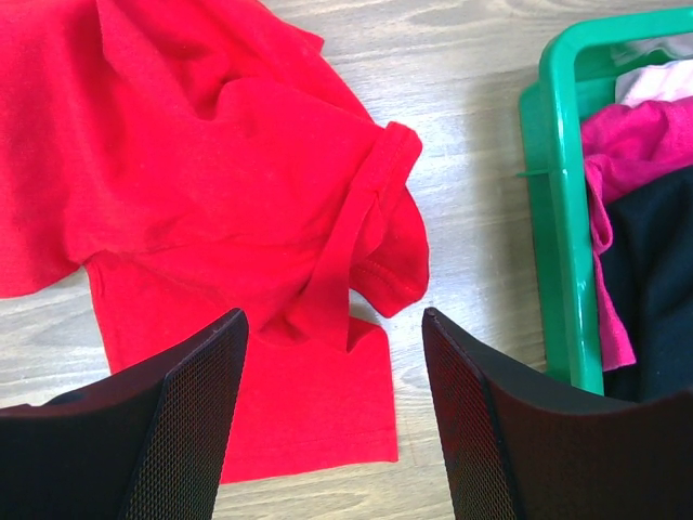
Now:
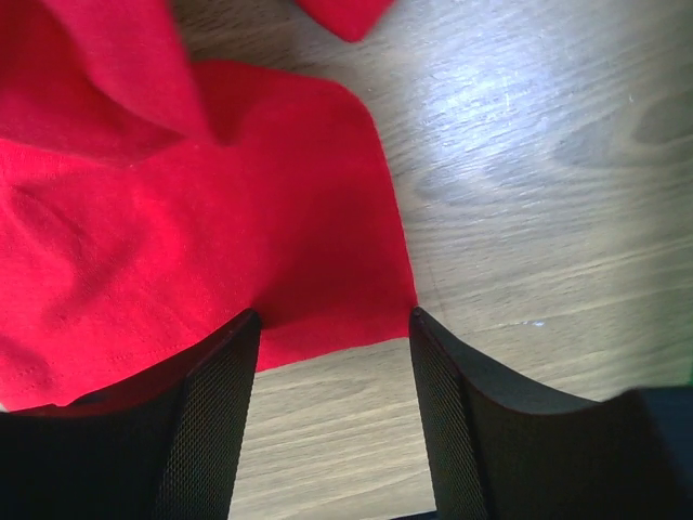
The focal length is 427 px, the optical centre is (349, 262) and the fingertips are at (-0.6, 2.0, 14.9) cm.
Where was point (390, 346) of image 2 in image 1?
[380, 469]
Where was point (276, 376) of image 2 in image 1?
[307, 485]
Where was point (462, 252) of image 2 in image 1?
[423, 414]
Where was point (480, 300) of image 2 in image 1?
[432, 444]
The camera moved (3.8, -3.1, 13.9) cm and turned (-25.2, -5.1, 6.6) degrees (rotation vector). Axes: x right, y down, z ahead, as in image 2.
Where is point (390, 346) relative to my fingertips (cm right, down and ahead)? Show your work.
In image 1: (380, 469)
Lens distortion: small
Corrected for the turn = (380, 469) rotated by (25.2, 5.1, -6.6) degrees = (425, 262)
Shift in y = 262 - 346 = -84 px
Pixels from centre = 262 - 262 = 0 px
Depth = (focal length * move down - pixels from centre * move ahead) / shift = (427 * (-3.1) - 0 * 13.9) / (-84) = (-1323.7 - 0) / (-84) = -1323.7 / (-84) = 15.8 cm
Right of the camera = (x - centre x) * depth / focal length = (390 - 349) * 15.8 / 427 = 1.5 cm
Down from the camera = (y - centre y) * depth / focal length = (346 - 262) * 15.8 / 427 = 3.1 cm
Offset = (right, down, depth) - fingertips = (1.5, 3.1, 15.8) - (-0.6, 2.0, 14.9) = (2.1, 1.1, 0.9) cm
If I closed now, would that point be between the fingertips? maybe
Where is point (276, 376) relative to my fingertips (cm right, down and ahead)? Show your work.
In image 1: (307, 485)
Lens distortion: small
Corrected for the turn = (307, 485) rotated by (25.2, 5.1, -6.6) degrees = (361, 280)
Shift in y = 280 - 376 = -96 px
Pixels from centre = 280 - 262 = 18 px
Depth = (focal length * move down - pixels from centre * move ahead) / shift = (427 * (-3.1) - 18 * 13.9) / (-96) = (-1323.7 - 250.2) / (-96) = -1573.9 / (-96) = 16.4 cm
Right of the camera = (x - centre x) * depth / focal length = (276 - 349) * 16.4 / 427 = -2.8 cm
Down from the camera = (y - centre y) * depth / focal length = (376 - 262) * 16.4 / 427 = 4.4 cm
Offset = (right, down, depth) - fingertips = (-2.8, 4.4, 16.4) - (-0.6, 2.0, 14.9) = (-2.2, 2.4, 1.5) cm
If I closed now, would that point be between the fingertips? no
